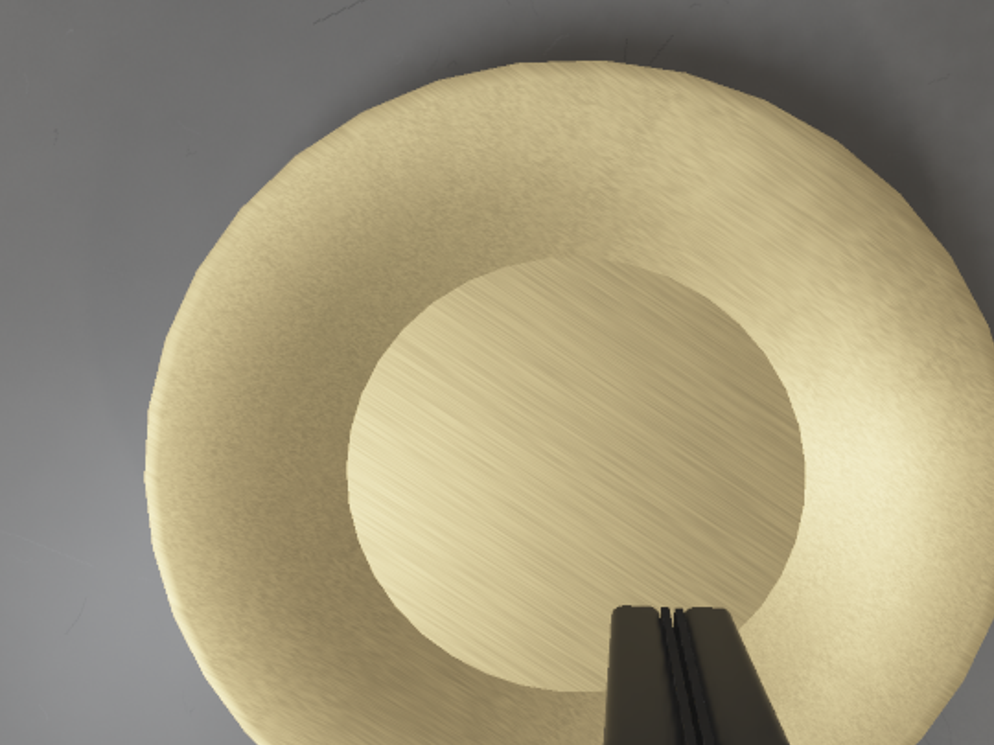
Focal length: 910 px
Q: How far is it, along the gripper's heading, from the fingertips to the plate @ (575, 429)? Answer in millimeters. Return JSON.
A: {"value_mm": 84}
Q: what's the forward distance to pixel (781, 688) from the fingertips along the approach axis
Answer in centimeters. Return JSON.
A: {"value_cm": 7.6}
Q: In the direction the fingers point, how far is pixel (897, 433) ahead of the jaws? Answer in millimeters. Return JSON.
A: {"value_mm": 73}
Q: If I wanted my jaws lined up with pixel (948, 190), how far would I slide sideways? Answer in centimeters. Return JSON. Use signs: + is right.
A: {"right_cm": 6.8}
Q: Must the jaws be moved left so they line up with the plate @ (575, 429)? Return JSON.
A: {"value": true}
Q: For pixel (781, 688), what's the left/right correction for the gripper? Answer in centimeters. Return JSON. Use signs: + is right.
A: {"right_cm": 3.5}
